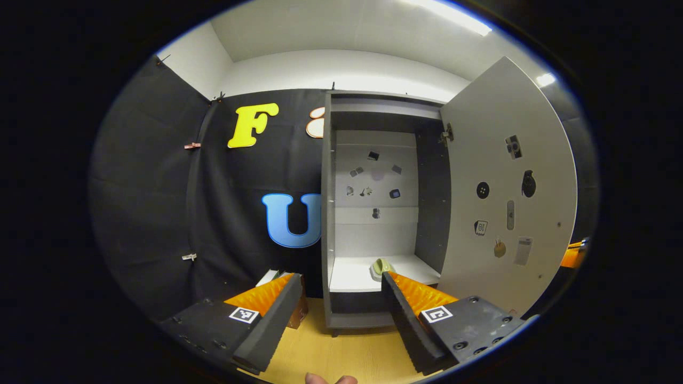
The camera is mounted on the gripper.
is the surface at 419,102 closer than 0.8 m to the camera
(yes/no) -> yes
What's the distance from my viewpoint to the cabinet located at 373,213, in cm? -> 70.4 cm
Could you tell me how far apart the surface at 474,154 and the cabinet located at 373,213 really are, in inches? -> 18.9 in
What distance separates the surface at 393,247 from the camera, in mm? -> 694 mm
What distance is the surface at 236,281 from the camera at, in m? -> 0.747 m
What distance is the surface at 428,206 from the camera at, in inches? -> 23.4 in
